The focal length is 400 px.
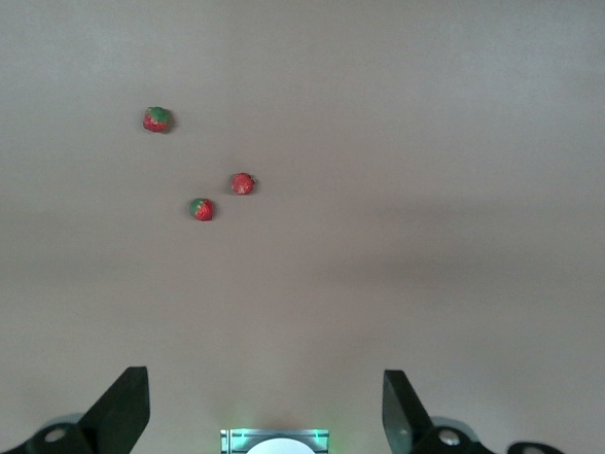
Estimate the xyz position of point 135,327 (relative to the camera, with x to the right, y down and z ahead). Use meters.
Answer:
(-0.272, 0.164, 0.637)

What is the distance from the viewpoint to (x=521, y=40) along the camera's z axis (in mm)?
548

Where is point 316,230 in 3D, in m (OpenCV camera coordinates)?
(0.021, 0.005, 0.609)

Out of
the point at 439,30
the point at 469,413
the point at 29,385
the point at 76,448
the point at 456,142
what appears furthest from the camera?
the point at 469,413

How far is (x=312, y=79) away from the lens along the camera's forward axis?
54.6cm

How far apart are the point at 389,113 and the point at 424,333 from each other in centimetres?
36.5

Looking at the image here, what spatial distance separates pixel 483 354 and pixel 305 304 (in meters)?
0.329

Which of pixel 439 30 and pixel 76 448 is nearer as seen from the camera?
pixel 76 448

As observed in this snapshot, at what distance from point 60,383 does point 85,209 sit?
315 millimetres

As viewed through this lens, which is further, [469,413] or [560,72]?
[469,413]

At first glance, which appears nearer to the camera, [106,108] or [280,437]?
[106,108]

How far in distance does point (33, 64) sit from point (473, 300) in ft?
2.417

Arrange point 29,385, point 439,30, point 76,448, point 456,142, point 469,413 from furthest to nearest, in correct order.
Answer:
point 469,413 > point 29,385 > point 456,142 > point 439,30 > point 76,448

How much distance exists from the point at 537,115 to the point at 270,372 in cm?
57.8

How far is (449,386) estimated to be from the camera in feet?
2.318

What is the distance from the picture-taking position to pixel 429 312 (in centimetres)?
66.2

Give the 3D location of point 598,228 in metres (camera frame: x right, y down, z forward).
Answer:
(0.471, 0.002, 0.635)

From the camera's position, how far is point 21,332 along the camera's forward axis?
0.627m

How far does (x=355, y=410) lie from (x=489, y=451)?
0.659 metres

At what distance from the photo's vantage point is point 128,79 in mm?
531

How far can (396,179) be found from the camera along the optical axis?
59.4 cm

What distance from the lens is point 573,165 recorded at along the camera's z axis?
0.603m

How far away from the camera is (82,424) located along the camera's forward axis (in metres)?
0.113
